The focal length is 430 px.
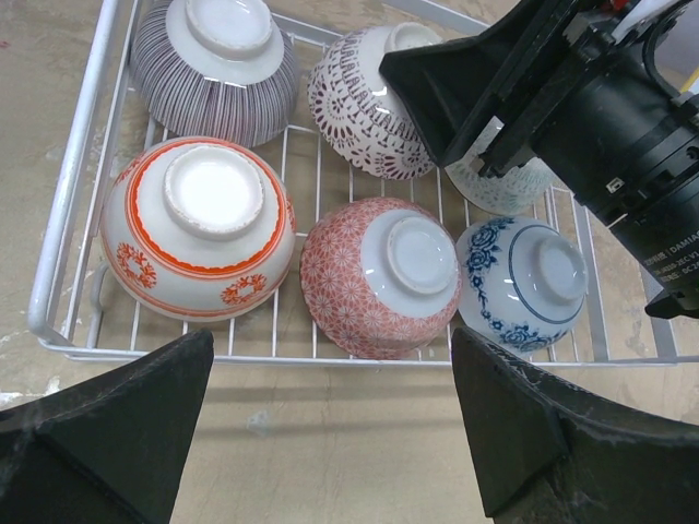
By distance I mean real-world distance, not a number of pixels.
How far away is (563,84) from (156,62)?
0.720 ft

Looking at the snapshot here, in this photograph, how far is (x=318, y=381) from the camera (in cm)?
31.2

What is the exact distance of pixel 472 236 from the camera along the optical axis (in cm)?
33.0

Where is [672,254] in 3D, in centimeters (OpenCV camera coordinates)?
(13.5, -0.5, 17.9)

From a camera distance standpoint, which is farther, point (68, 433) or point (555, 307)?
point (555, 307)

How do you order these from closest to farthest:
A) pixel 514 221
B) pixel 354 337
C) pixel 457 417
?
pixel 354 337 → pixel 514 221 → pixel 457 417

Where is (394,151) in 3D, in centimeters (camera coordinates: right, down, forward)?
(2.6, -7.5, 27.8)

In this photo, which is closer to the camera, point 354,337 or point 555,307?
point 354,337

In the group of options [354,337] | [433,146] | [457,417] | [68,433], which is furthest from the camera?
[457,417]

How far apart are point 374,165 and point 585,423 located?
240 mm

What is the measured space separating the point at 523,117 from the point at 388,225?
0.323ft

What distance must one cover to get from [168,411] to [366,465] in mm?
232

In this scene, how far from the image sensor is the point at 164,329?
11.01 inches

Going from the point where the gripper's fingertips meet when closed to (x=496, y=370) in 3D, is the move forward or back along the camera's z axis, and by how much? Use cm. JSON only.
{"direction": "back", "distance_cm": 4.4}

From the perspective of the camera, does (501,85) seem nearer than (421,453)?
Yes

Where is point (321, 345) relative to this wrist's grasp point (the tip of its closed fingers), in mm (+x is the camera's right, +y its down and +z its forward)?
(-17, 35, 172)

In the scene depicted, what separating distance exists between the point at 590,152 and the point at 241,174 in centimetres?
16.7

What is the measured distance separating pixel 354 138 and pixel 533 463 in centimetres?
23.1

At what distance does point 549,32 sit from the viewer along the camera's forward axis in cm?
16.2

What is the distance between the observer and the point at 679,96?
0.177 meters

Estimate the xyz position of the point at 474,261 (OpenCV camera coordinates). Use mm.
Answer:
(88, -3, 315)

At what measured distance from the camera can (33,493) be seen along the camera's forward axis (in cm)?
6.5

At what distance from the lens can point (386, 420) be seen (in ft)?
1.067

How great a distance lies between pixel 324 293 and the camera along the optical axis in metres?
0.259

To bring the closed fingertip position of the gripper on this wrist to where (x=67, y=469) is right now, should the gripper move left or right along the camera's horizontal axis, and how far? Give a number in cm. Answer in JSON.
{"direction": "left", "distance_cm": 4.1}

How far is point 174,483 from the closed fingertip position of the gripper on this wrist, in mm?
63

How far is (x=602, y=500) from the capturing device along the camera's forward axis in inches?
2.45
